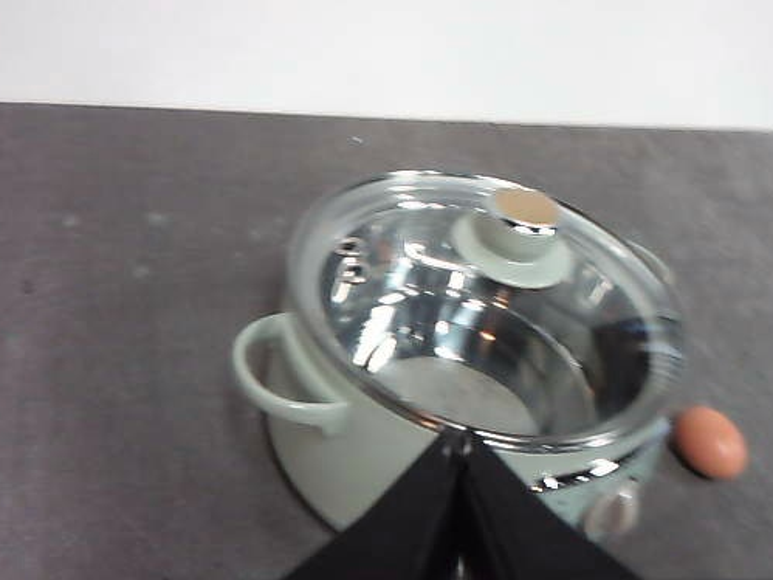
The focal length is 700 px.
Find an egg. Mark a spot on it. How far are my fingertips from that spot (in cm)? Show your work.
Where the fingertips would meet: at (457, 451), depth ≈ 13.3 cm
Egg: at (711, 444), depth ≈ 50.8 cm
Ahead = object depth − fingertip depth = 50.8 − 13.3 = 37.5 cm
Right of the fingertips ≈ 18.3 cm
Down from the fingertips ≈ 7.0 cm
Distance = √(ahead² + right² + down²) = √(37.5² + 18.3² + 7.0²) = 42.3 cm
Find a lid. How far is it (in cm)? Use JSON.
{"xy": [485, 310], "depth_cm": 52.4}
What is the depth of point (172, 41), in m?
0.709
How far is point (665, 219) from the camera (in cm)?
81.4
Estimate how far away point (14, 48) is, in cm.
66.1
